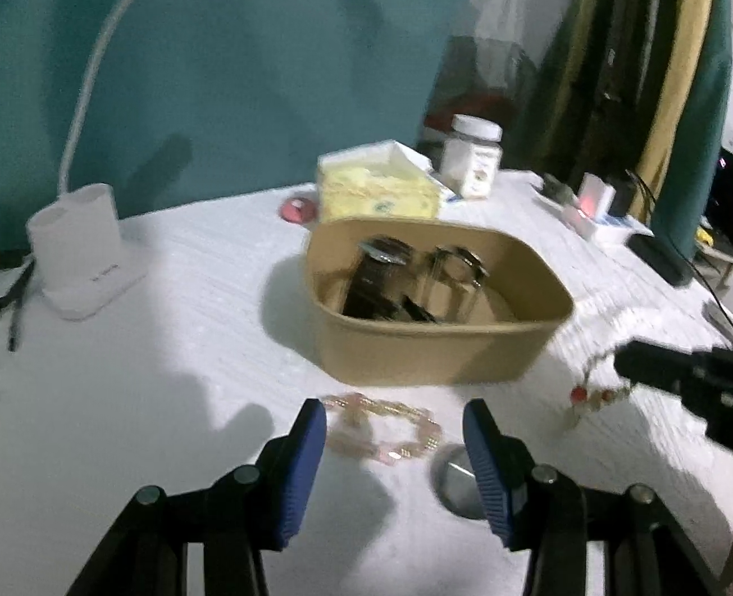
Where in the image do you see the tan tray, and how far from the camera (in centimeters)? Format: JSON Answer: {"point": [441, 346], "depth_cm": 17.3}
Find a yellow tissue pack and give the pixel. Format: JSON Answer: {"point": [379, 194]}
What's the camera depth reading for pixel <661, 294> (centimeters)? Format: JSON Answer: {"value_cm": 32.9}
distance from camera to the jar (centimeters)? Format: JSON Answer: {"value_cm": 41.9}
